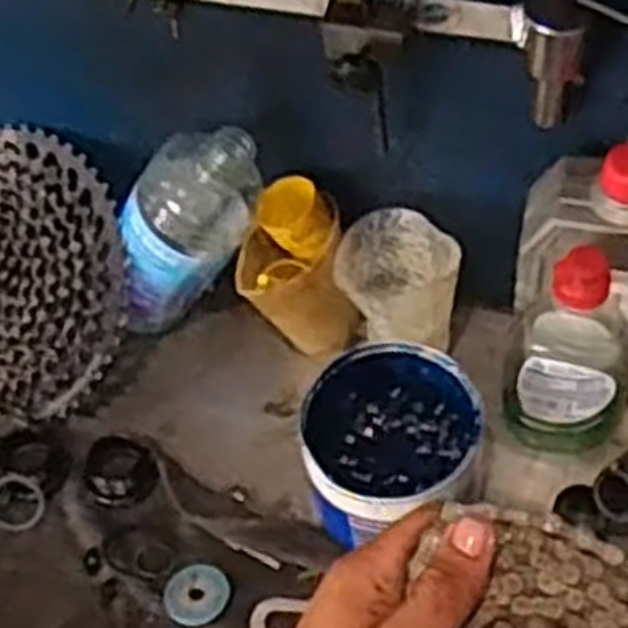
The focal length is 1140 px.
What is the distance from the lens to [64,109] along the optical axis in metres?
0.737

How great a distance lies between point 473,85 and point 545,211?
0.080 meters

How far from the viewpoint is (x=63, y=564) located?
69.0cm

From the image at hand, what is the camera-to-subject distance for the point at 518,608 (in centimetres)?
42.7

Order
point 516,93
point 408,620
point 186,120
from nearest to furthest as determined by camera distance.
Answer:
point 408,620 < point 516,93 < point 186,120

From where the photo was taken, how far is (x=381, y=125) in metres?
0.650

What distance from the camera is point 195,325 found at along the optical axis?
2.609ft

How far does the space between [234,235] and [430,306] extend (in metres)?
0.137

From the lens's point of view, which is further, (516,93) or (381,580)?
(516,93)

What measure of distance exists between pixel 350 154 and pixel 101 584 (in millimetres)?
293

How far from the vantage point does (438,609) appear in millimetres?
404

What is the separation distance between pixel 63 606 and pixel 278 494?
0.144 m

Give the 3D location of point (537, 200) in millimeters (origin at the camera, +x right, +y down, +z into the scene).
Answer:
(127, -64, 645)

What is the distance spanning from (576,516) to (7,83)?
1.437 ft

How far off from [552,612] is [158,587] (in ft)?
0.988

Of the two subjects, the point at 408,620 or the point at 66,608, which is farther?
the point at 66,608

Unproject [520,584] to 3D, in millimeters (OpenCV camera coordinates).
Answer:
(79, 103, 428)

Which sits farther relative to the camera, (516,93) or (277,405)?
(277,405)

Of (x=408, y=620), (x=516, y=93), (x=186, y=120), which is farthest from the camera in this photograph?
(x=186, y=120)

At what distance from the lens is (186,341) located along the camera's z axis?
791mm

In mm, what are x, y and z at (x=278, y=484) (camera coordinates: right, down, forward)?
(-22, 108, 714)

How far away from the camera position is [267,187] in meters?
0.716

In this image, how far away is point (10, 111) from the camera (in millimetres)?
758
